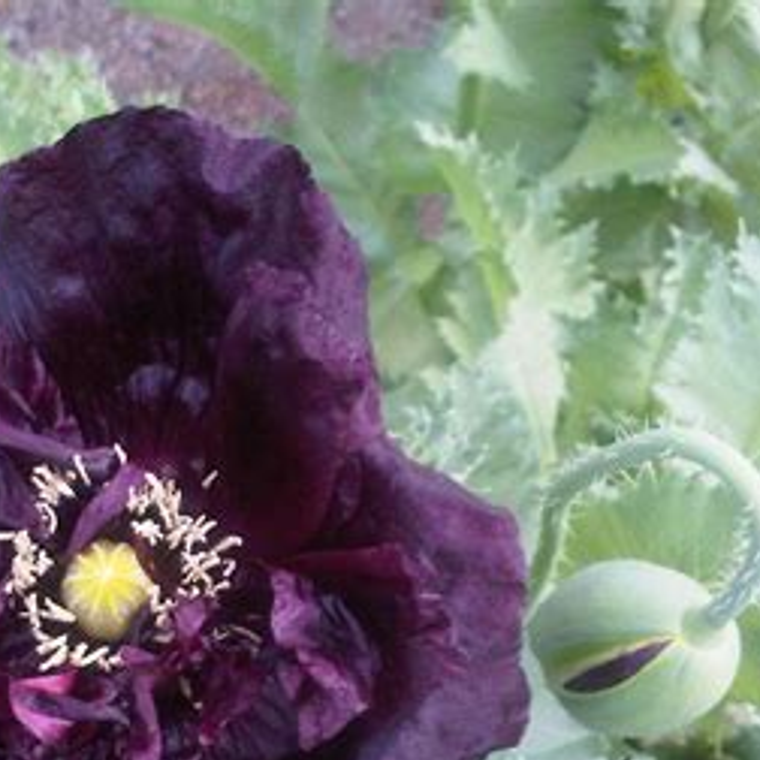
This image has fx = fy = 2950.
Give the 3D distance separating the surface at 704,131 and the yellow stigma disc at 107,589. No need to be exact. 23 cm.
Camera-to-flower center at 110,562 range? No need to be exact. 35 cm.
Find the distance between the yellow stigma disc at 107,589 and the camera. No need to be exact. 34 cm.
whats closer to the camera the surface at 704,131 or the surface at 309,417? The surface at 309,417.
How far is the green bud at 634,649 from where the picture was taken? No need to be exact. 37 cm.
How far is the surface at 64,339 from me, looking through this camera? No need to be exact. 35 cm.
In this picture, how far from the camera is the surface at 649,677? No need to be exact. 37 cm.
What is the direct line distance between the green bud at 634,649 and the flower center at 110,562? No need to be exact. 7 cm.
